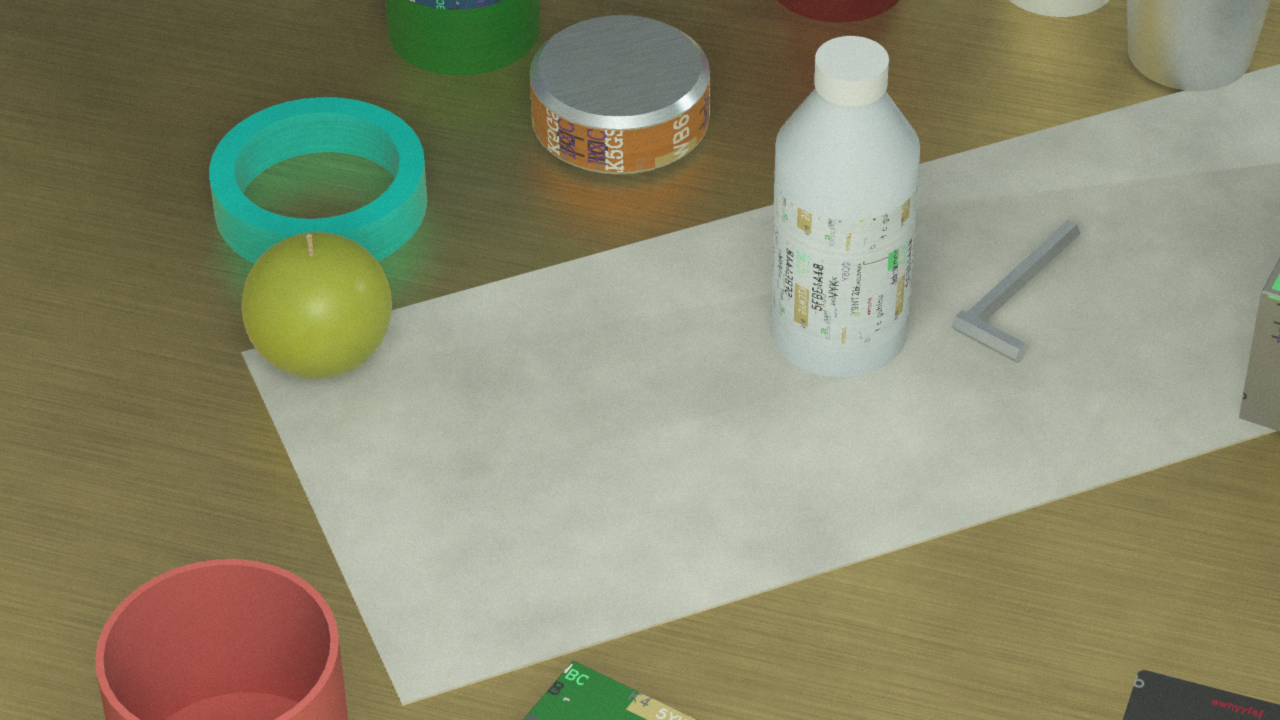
Find the distance between the bottle at (844, 217) and the camera. Report lengths in m.

1.27 m

Find the distance between the can at (620, 94) and the camera. Report lengths in m.

1.42 m

Find the distance between the spot at pixel (1218, 101) and the camera. Report lengths in m.

1.47 m

Find the distance between the hex key at (1006, 290) and the camera. Report lengths in m.

1.36 m

Find the distance between the spot at pixel (898, 86) and the camera. Report lengths in m.

1.48 m

Find the distance between the spot at pixel (1210, 544) and the camera. Report lengths in m.

1.26 m

